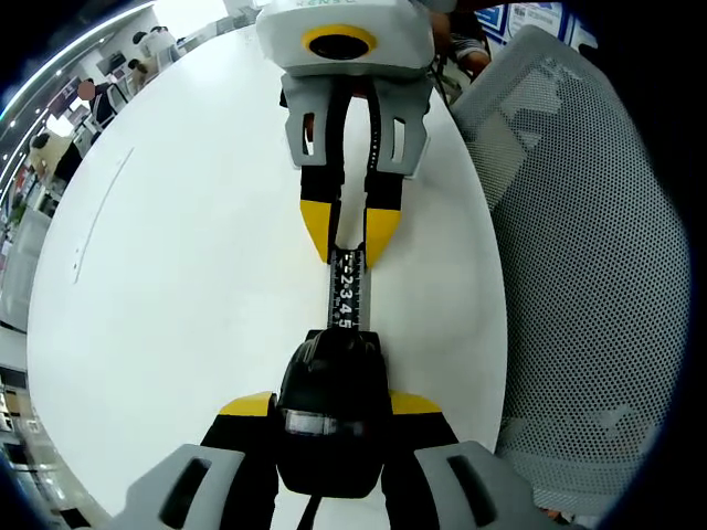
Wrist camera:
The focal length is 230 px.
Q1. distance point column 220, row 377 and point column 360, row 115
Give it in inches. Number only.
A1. 12.4

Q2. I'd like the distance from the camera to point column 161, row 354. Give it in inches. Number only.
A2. 7.0

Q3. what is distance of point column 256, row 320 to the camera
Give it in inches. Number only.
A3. 6.9

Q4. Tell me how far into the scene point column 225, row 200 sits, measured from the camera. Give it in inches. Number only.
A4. 8.6

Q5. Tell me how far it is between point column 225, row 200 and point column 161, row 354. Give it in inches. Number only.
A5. 6.9

